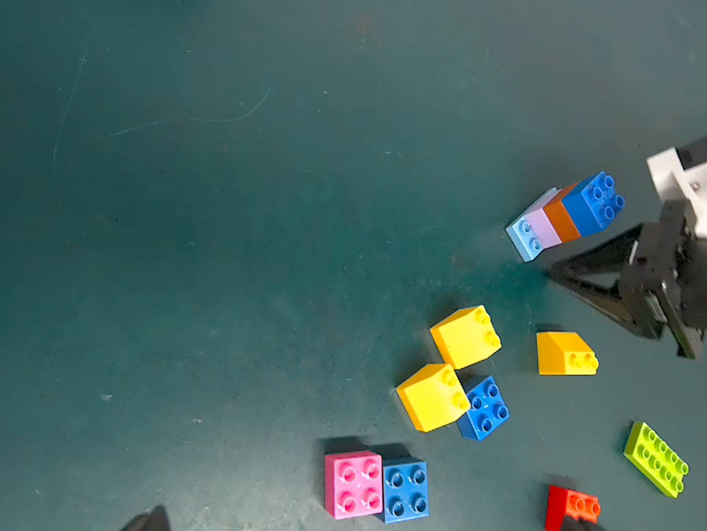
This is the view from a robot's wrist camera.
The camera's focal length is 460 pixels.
Give me the depth of the point at 459,190. (Unit: centimetres)
Answer:
That's 35.6 cm.
Which has the lower depth value, the point at 22,113 or the point at 543,437?
Answer:
It's the point at 22,113.
Of the point at 139,371 and the point at 636,104, which has the smaller depth?
Answer:
The point at 139,371 sits closer.
